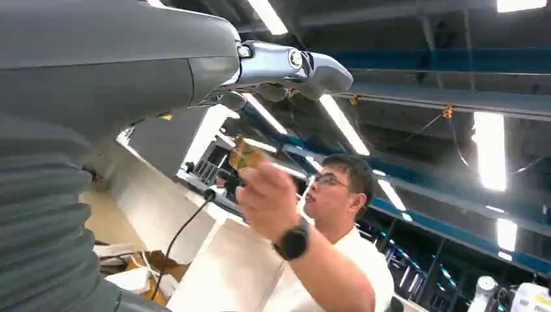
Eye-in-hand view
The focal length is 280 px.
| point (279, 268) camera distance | 54.3 centimeters. |
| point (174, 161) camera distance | 56.0 centimeters. |
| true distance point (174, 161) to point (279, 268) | 29.4 centimeters. |
